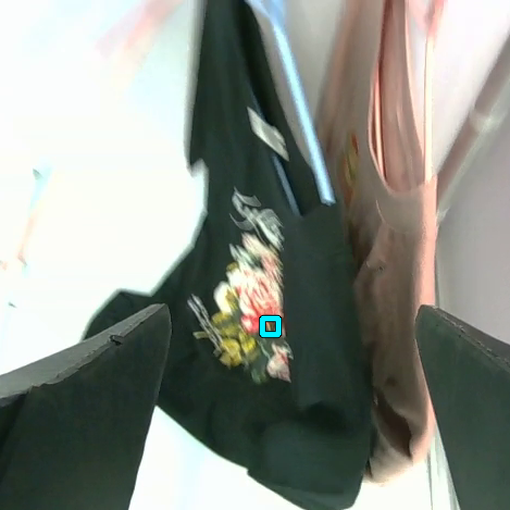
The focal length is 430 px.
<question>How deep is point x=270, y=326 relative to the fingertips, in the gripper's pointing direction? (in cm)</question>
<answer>20.1 centimeters</answer>
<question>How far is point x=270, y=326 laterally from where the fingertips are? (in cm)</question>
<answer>left: 3.2 centimeters</answer>
